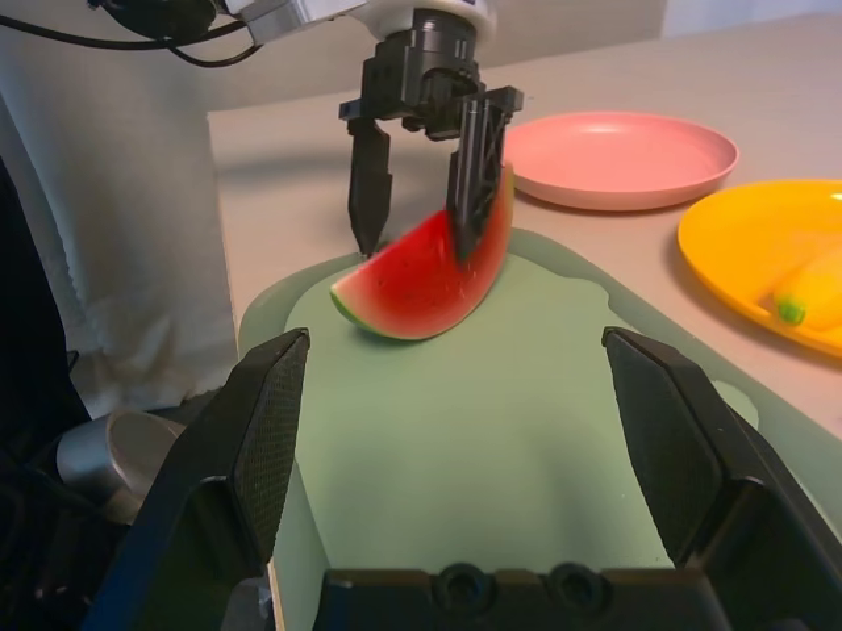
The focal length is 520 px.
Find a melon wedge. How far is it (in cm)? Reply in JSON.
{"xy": [411, 292], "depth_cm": 26.2}
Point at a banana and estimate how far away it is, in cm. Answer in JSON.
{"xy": [808, 299], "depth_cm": 22.6}
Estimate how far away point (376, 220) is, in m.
0.328
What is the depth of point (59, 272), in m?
0.938
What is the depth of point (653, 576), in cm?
6.2
